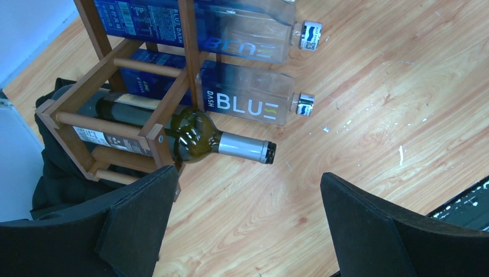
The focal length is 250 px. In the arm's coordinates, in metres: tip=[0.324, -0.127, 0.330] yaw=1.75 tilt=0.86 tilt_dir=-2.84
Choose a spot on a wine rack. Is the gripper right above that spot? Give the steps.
Wine rack: pixel (56, 112)
Spot straight below the gripper: (267, 153)
Offset right in the picture ~ -0.210 m
Offset up in the picture ~ 0.043 m
Picture right, in the arm's axes = (cos(yaw), sin(yaw)) = (cos(1.75), sin(1.75)) = (-0.178, 0.984)
Picture up, in the arm's axes = (-sin(yaw), cos(yaw)) = (-0.984, -0.178)
Move = offset right * picture right + offset up * picture up = -0.210 * (-0.178, 0.984) + 0.043 * (-0.984, -0.178) = (-0.005, -0.214) m
Goal = tip + move = (0.324, -0.127) + (-0.005, -0.214) = (0.319, -0.341) m
Distance to move = sqrt((-0.005)**2 + (-0.214)**2) = 0.214 m
Lined up (within 0.02 m)? 0.214 >= 0.02, so no
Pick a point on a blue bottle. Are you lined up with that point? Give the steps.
Blue bottle: pixel (250, 29)
Spot straight below the gripper: (267, 153)
Offset right in the picture ~ -0.021 m
Offset up in the picture ~ 0.146 m
Picture right, in the arm's axes = (cos(yaw), sin(yaw)) = (cos(1.75), sin(1.75)) = (-0.178, 0.984)
Picture up, in the arm's axes = (-sin(yaw), cos(yaw)) = (-0.984, -0.178)
Move = offset right * picture right + offset up * picture up = -0.021 * (-0.178, 0.984) + 0.146 * (-0.984, -0.178) = (-0.140, -0.047) m
Goal = tip + move = (0.324, -0.127) + (-0.140, -0.047) = (0.184, -0.174) m
Distance to move = sqrt((-0.140)**2 + (-0.047)**2) = 0.148 m
Lined up (within 0.02 m)? 0.148 >= 0.02, so no
